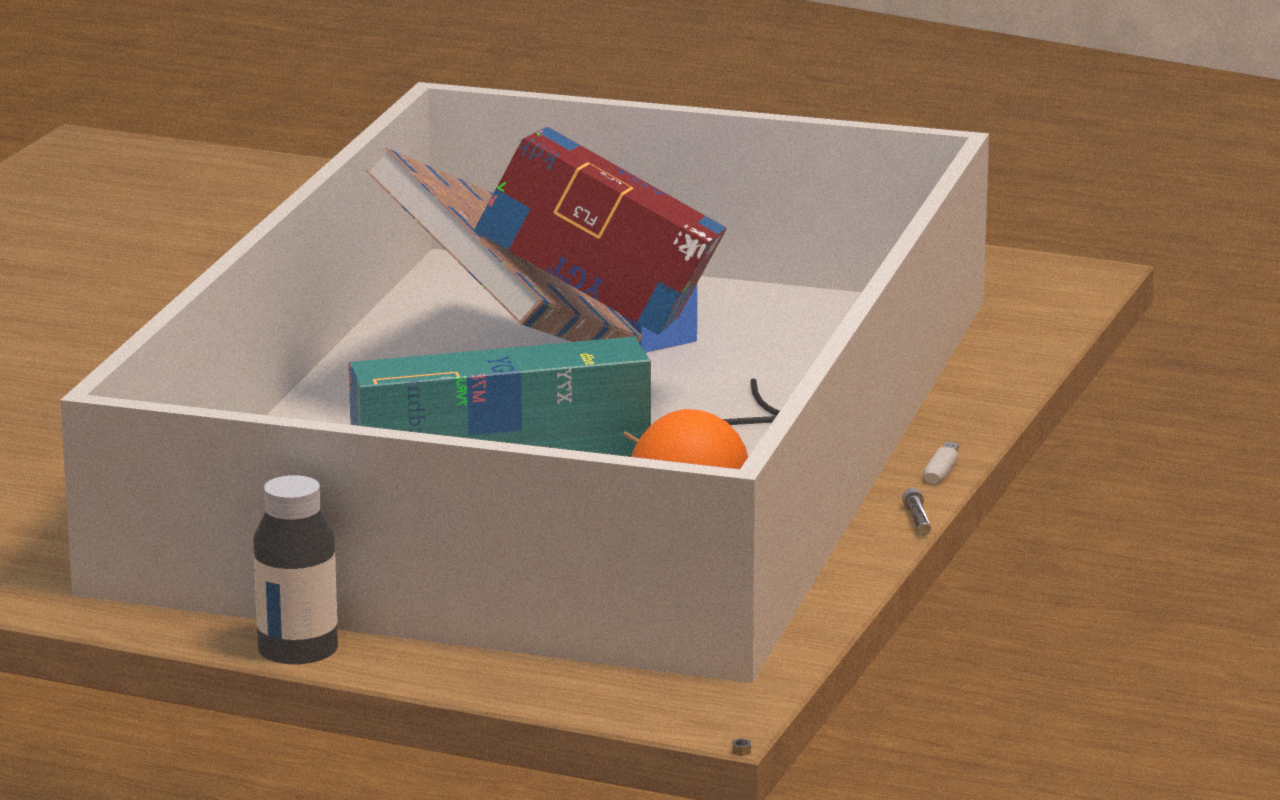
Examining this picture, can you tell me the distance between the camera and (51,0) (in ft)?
18.75

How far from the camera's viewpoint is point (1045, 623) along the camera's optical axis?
150.28 inches

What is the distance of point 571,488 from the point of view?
2.18 metres

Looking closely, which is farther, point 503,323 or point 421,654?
point 503,323

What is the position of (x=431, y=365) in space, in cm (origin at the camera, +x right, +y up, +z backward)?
(-12.2, 2.0, -236.1)

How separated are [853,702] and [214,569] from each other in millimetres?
1480

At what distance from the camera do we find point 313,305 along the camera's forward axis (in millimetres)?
2593

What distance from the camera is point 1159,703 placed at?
3661mm

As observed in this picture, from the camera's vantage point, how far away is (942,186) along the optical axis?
8.454 feet

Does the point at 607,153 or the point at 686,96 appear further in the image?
the point at 686,96

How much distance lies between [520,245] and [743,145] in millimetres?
314

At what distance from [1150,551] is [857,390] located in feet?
5.42

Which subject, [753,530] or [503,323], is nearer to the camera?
[753,530]

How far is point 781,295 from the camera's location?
2725mm

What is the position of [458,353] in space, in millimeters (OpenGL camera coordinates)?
(-107, 27, -2378)

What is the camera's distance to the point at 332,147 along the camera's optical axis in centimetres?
511.5

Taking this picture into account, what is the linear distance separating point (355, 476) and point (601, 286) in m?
0.29
